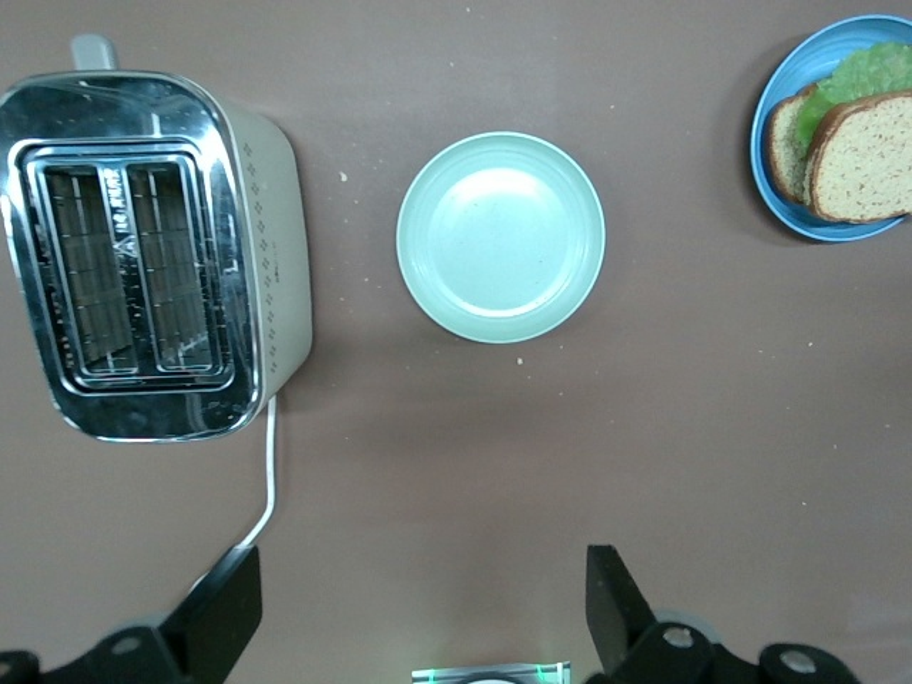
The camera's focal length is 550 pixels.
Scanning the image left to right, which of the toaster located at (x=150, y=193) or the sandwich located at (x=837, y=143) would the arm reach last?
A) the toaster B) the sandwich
B
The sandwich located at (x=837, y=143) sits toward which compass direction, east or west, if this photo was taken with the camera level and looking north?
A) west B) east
B
